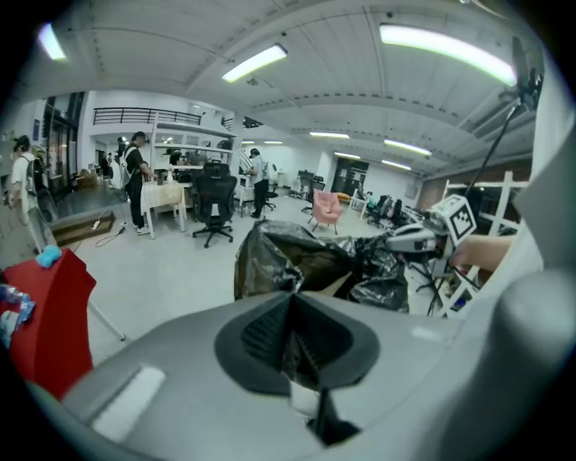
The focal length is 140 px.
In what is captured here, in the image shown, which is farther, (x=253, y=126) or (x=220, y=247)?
(x=253, y=126)

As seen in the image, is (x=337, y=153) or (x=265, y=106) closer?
(x=265, y=106)

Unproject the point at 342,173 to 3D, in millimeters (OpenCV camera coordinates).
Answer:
(2428, -2395, 5747)

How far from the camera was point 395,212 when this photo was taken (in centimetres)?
418.5

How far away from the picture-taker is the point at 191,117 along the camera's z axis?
5497 mm

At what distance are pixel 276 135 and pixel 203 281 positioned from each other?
20.670 ft

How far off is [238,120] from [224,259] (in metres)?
3.735

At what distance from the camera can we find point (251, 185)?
285.8cm

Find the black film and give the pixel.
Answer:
(297, 261)

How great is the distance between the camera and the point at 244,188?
2.684 metres

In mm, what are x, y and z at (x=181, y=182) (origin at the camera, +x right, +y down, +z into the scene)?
(-2336, -941, 2416)

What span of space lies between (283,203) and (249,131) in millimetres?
4354

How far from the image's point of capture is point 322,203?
10.716 ft

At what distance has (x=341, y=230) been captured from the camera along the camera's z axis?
3451 millimetres

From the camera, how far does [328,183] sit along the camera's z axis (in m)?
6.018

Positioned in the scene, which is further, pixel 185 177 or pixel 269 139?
pixel 269 139

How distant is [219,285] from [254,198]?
2.128 m

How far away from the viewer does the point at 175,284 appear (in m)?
1.070
